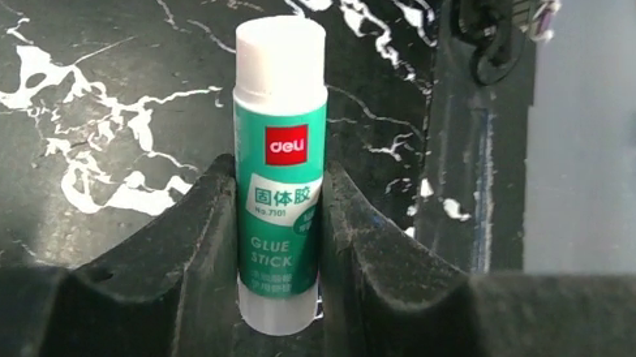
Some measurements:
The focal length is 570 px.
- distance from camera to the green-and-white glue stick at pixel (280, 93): 108 millimetres
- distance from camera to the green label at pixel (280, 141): 112 millimetres
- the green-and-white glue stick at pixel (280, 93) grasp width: 18 millimetres
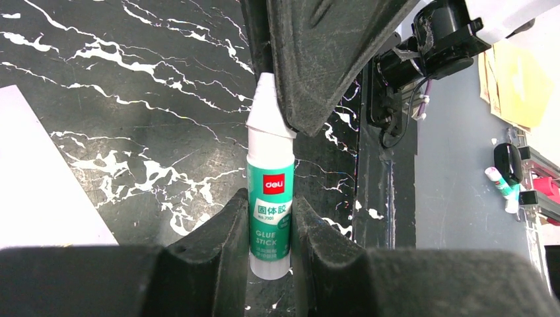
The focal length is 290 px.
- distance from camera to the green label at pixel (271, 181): 112 millimetres
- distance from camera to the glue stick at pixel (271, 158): 107 millimetres
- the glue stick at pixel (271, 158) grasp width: 19 millimetres
